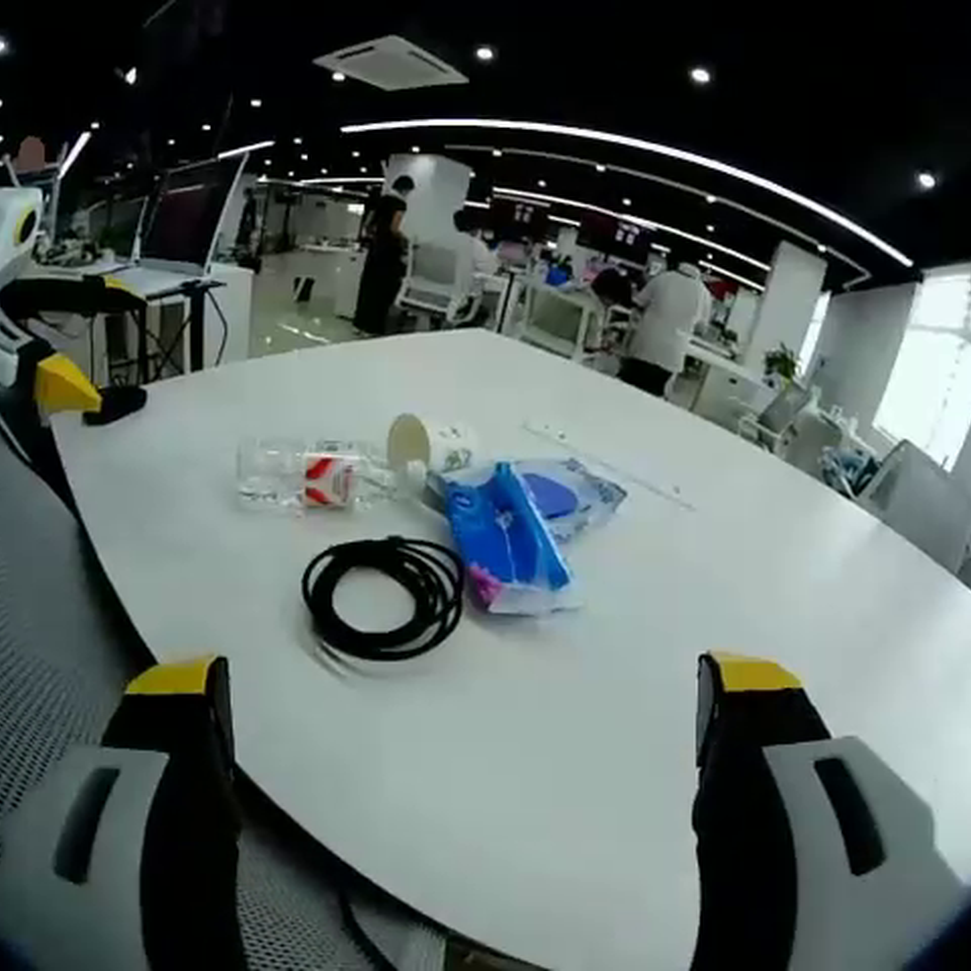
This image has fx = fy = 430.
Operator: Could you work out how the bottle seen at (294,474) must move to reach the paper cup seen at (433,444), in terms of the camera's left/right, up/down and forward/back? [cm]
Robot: right: 11.9, up: 3.0, forward: 6.5
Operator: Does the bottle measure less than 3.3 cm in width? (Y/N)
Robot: N
